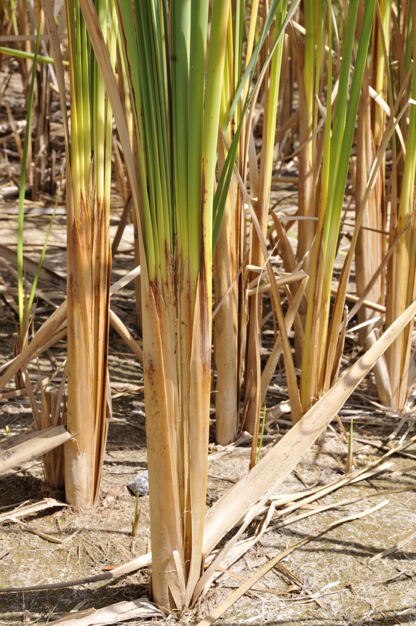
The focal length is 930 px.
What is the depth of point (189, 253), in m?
0.709
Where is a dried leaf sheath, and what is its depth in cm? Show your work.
Location: (87, 350)
Endpoints: (80, 506), (90, 198)
Apparent size = √((90 − 80)² + (506 − 198)²) = 308 px
Physical size ≈ 29.0 cm
Distance = focal length × physical size ÷ apparent size = 930 × 29.0 ÷ 308 = 87.6 cm
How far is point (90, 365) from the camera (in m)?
0.876
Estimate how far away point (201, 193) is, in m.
0.698
